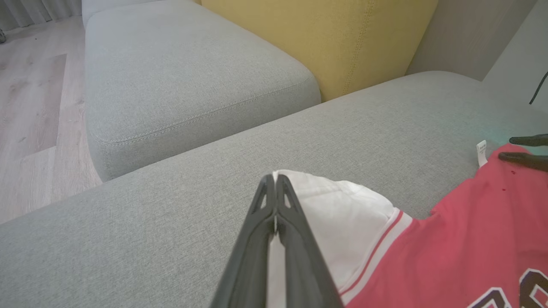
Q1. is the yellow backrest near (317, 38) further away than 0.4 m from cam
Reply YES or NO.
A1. YES

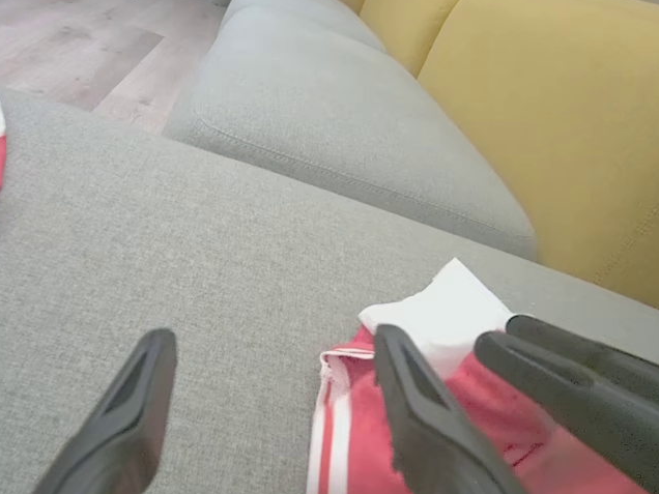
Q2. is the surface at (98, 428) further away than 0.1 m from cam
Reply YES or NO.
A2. NO

